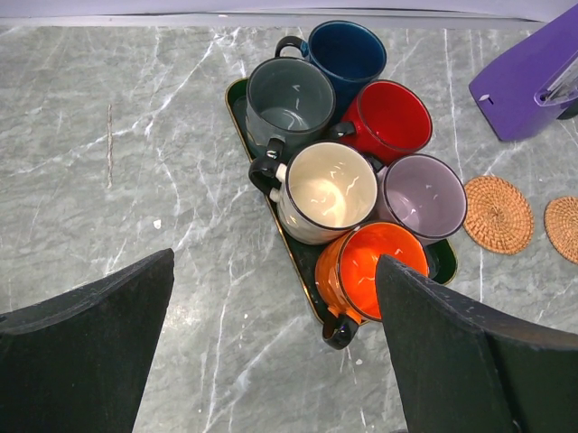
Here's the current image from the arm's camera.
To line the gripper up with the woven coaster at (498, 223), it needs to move 27 centimeters right.
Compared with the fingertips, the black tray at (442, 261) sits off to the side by 19 centimeters right.
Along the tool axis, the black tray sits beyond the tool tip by 15 centimeters.
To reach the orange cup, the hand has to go right.
